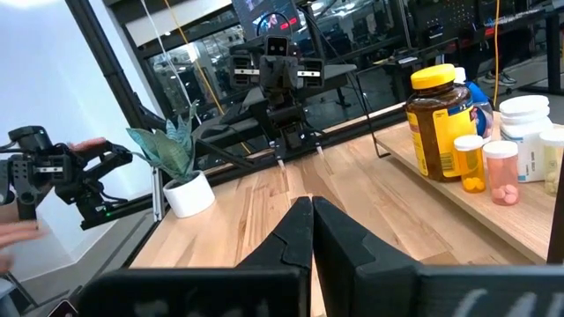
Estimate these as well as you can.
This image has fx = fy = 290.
Point x=492, y=16 is how far from the camera, in metres? Leave out the unit. 2.16
Is point x=30, y=276 out past 5.4 m from the camera? no
Point x=517, y=99 is how far from the camera, in metres? Leave out the unit. 0.30
Compute the norm of the vector from point x=215, y=81 to point x=30, y=276. In metres, please. Leave out the unit. 2.64
How far does the camera sit from point x=546, y=252, in metres? Leave out the unit. 0.23
From the camera, how far is point x=215, y=81, in metres? Leave out the unit. 3.63
Tell me how far into the scene point x=218, y=89 sits, measured from the camera. In metres, please. Leave out the unit. 3.66
